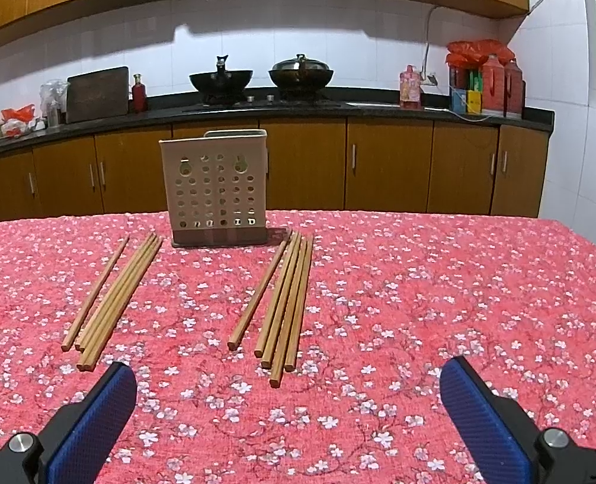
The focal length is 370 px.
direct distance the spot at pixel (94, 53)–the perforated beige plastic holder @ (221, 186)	6.7 ft
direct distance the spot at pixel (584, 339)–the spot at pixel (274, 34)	6.8 ft
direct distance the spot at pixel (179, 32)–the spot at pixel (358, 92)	3.6 ft
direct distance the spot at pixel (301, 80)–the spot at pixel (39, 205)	4.7 ft
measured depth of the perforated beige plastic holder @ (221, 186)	1.5 ft
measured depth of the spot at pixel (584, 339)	0.9 ft
